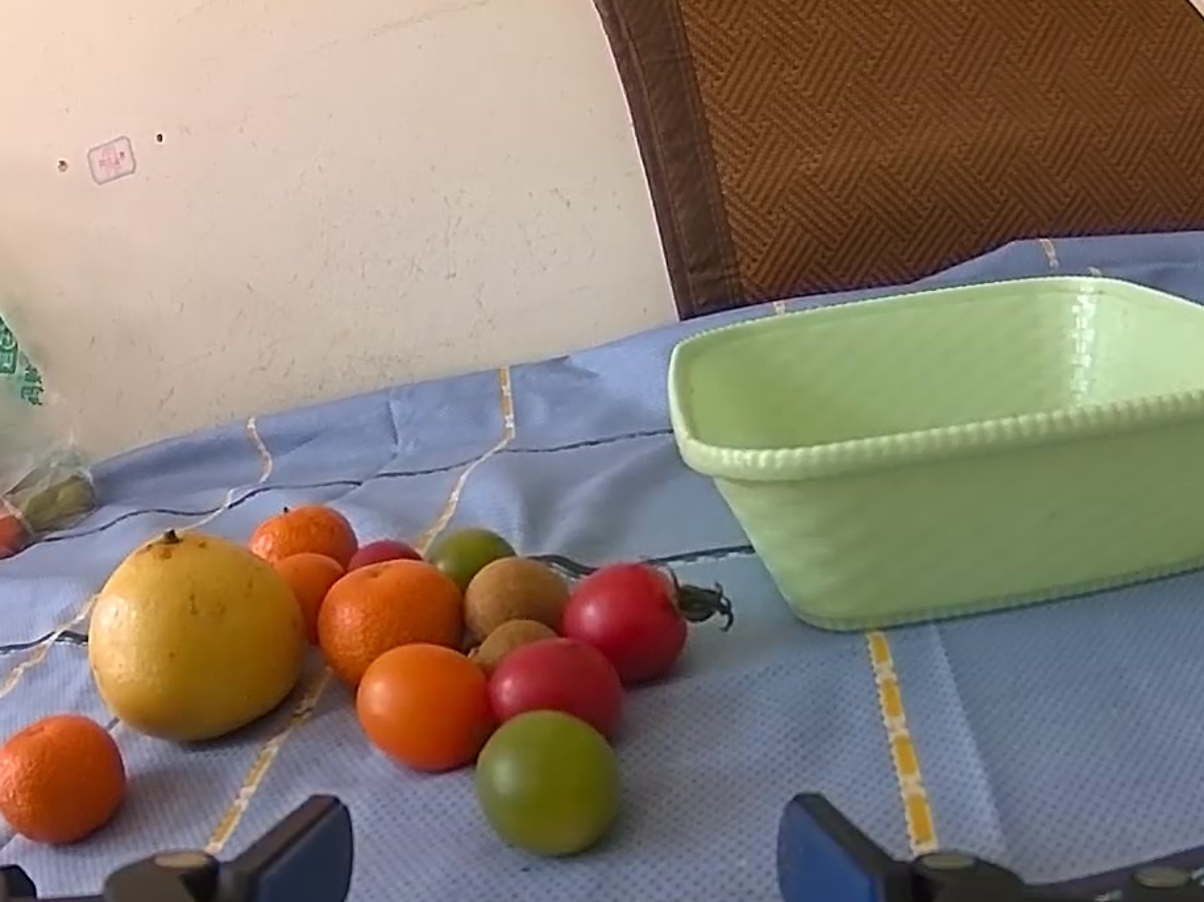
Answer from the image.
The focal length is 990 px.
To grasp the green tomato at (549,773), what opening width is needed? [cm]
2.8 cm
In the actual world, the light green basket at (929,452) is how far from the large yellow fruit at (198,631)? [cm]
18.6 cm
